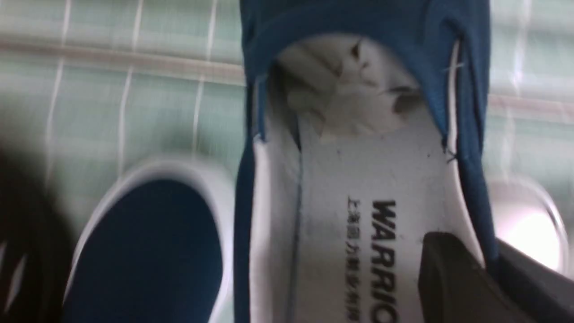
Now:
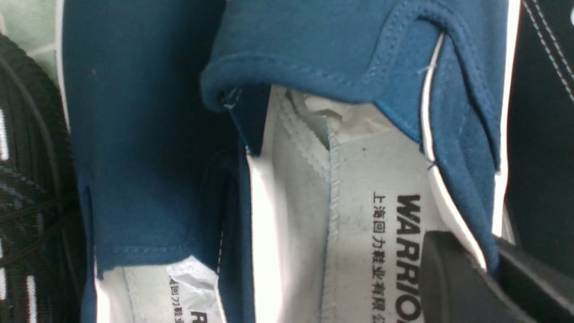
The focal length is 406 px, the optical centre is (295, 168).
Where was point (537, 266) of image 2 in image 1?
on the gripper
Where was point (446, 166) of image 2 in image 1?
moved
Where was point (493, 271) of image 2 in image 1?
on the gripper
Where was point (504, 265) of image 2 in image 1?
on the gripper
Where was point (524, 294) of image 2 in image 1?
on the gripper
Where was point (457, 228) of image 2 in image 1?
moved
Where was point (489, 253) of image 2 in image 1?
on the gripper
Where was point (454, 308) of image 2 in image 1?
on the gripper
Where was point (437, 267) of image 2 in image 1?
on the gripper
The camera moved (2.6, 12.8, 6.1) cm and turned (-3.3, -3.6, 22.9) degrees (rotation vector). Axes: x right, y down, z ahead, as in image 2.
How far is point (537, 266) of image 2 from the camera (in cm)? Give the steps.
Same point in image 1: it moves with the camera, so can't triangulate
Depth ≈ 8.5 cm
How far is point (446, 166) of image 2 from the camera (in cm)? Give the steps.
Same point in image 1: it moved, so can't triangulate
Depth ≈ 8.2 cm
